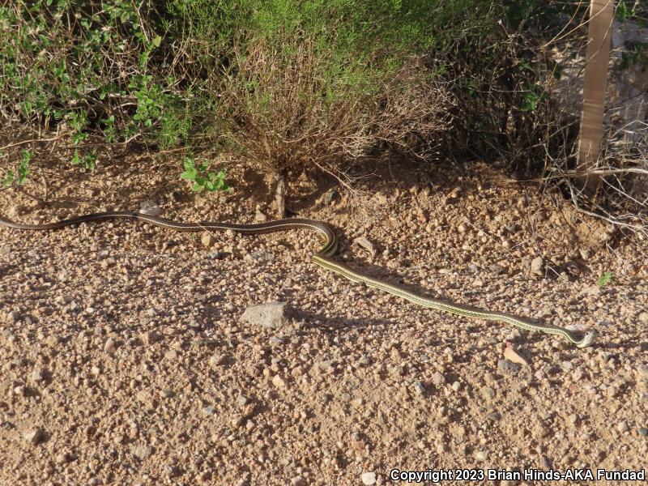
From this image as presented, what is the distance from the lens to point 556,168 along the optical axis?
22.3 feet

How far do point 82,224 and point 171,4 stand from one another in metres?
2.03

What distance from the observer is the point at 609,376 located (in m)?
4.82

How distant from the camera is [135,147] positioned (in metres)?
7.21

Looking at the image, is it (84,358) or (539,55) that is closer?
(84,358)

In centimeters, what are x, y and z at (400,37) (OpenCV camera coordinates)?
(62, -167, 593)

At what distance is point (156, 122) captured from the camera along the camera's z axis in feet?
21.5

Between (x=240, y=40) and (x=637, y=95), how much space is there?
3.81 metres

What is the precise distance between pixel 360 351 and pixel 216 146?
2572mm

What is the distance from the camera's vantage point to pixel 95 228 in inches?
250

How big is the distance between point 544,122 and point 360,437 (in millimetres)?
3931

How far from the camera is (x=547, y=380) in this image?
4758 mm

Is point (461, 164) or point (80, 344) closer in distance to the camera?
point (80, 344)

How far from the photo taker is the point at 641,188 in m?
6.96

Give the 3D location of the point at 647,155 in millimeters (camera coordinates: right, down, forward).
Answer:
(3010, -810, 6777)

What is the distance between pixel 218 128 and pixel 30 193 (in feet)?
6.20

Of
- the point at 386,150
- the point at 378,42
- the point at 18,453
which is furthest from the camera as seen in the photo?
the point at 386,150

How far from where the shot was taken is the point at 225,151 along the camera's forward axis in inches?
265

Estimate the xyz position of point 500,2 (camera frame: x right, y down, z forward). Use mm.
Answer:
(1593, -2171, 6586)

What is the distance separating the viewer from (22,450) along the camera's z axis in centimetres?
412

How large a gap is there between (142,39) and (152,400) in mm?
3291

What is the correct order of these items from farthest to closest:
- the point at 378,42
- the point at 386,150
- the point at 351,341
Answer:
1. the point at 386,150
2. the point at 378,42
3. the point at 351,341

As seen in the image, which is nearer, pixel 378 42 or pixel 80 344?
pixel 80 344
